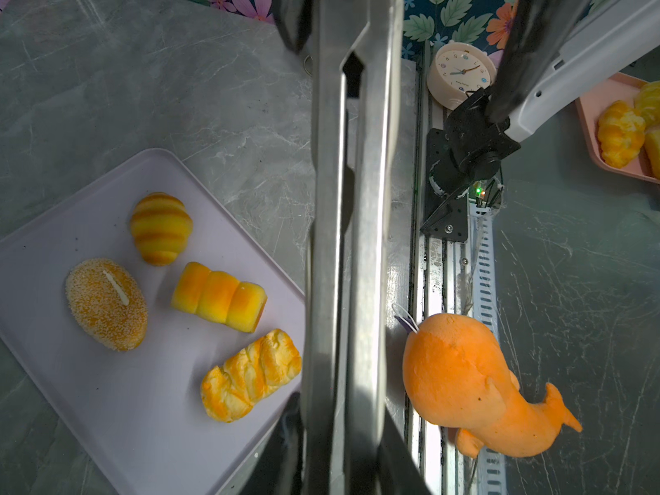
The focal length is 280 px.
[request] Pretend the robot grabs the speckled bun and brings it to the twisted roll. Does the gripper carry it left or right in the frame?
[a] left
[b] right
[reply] [b]
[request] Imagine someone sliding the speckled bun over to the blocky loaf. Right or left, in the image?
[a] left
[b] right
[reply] [b]
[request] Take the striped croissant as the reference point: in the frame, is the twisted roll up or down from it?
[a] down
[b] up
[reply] [a]
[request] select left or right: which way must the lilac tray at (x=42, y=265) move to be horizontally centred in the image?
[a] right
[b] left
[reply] [a]
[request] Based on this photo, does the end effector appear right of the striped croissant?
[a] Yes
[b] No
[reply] [a]
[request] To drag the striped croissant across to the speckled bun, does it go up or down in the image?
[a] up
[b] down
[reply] [b]
